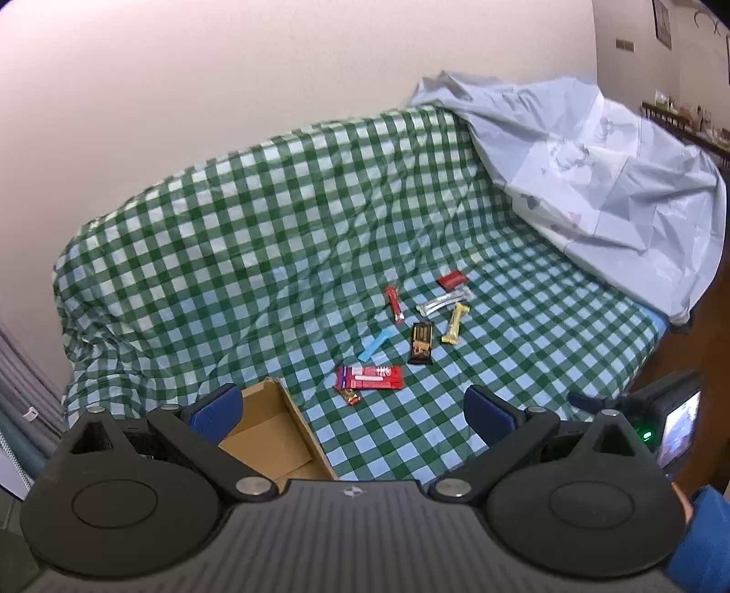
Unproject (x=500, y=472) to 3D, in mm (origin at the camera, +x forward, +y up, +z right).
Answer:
(63, -36, 32)

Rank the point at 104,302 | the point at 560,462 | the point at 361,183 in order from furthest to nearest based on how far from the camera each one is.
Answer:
the point at 361,183
the point at 104,302
the point at 560,462

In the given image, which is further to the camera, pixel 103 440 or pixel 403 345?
pixel 403 345

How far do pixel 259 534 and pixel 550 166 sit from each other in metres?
1.159

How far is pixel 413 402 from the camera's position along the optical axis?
2.118 ft

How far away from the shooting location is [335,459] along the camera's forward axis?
57.8 cm

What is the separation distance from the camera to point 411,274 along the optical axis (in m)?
0.889

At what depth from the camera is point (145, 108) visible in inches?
23.81

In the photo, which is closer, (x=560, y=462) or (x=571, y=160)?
(x=560, y=462)

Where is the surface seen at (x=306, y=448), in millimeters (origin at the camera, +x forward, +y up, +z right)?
(570, -259, -88)

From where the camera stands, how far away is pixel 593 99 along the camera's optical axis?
0.932 meters

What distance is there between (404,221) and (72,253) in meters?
0.848

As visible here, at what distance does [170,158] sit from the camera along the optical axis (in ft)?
2.295

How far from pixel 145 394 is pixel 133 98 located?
718mm

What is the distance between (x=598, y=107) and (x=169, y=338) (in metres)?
1.675

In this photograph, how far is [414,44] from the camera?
0.803 m

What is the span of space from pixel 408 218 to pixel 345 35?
565mm

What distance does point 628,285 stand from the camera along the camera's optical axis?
2.346 feet

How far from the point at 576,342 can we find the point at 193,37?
1.181 metres

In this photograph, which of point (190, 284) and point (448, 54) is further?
point (448, 54)

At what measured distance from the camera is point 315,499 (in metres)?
0.056

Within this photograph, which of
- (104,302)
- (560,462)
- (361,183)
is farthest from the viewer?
(361,183)

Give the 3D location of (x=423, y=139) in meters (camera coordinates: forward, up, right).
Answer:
(0.836, 0.450, 0.184)
